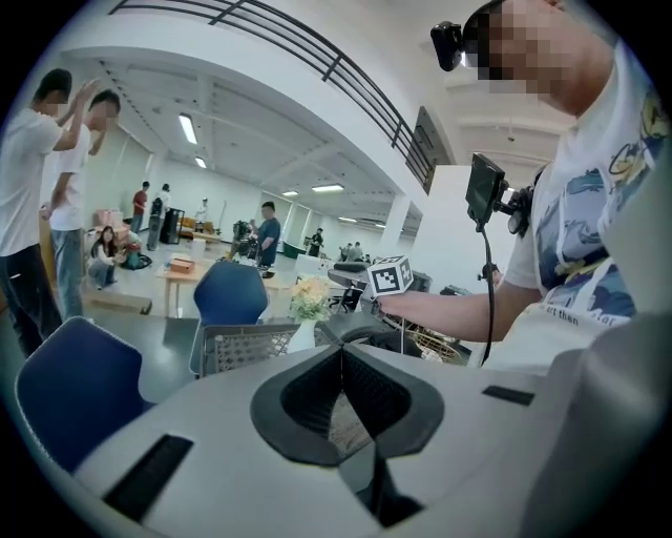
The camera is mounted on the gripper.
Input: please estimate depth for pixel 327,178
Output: 368.9 centimeters from the camera.
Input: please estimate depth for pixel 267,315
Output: 239.8 centimeters from the camera.
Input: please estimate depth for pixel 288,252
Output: 685.3 centimeters from the camera.
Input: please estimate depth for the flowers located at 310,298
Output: 50.3 centimeters from the camera.
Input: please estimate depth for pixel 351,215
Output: 589.1 centimeters from the camera.
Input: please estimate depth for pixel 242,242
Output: 183.4 centimeters from the camera.
